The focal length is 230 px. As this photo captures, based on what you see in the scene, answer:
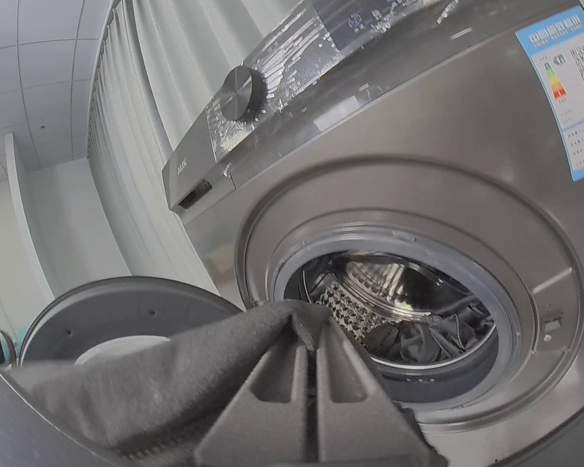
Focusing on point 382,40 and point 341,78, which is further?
point 341,78

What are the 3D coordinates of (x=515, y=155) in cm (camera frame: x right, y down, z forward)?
(15.2, -4.7, 10.7)

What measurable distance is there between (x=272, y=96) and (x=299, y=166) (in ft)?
0.236

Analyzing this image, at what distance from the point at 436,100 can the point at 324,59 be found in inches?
3.62

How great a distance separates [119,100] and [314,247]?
84.81 inches

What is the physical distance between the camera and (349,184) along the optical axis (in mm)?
200

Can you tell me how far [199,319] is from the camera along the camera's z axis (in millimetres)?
330

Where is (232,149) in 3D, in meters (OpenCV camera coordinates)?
(-0.068, -0.093, 0.242)

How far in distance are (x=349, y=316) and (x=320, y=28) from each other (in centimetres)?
59.9

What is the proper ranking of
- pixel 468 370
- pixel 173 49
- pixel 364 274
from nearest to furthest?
pixel 468 370, pixel 364 274, pixel 173 49

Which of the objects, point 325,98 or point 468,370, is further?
point 468,370

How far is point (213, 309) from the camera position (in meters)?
0.346

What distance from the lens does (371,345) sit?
18.49 inches

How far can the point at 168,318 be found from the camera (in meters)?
0.308

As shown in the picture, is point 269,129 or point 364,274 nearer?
point 269,129

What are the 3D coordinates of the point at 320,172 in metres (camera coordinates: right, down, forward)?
(0.027, -0.058, 0.210)

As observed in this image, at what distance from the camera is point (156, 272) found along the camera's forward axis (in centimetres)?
216.9

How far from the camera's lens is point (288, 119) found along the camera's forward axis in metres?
0.193

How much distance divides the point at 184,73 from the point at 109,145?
6.057 feet

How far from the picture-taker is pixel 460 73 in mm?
104

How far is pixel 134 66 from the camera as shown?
105.5 cm

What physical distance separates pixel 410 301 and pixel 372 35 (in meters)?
0.617

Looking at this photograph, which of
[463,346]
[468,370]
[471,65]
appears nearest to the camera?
[471,65]
